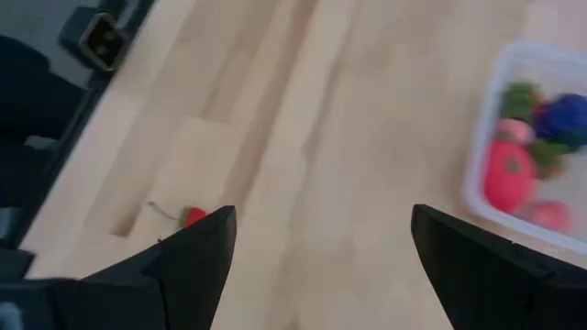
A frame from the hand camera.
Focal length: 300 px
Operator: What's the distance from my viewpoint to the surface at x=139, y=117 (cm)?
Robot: 30.4 cm
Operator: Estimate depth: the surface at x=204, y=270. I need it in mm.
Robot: 78 mm
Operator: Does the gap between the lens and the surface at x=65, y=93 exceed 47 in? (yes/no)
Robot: No
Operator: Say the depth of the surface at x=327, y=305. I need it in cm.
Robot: 25.4 cm
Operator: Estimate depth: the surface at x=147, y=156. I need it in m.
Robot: 0.292 m
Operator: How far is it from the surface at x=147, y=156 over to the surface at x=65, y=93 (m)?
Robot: 0.497 m
